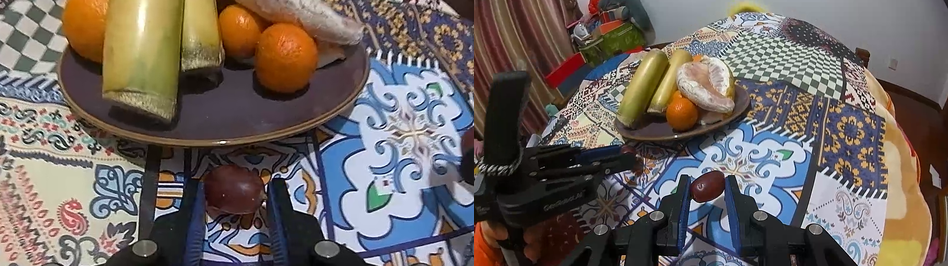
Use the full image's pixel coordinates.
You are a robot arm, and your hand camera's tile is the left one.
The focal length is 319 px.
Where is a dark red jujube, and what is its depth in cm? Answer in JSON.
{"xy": [234, 189], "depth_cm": 12.7}
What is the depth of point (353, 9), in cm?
26.4
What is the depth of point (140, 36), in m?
0.131
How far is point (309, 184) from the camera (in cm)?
14.9
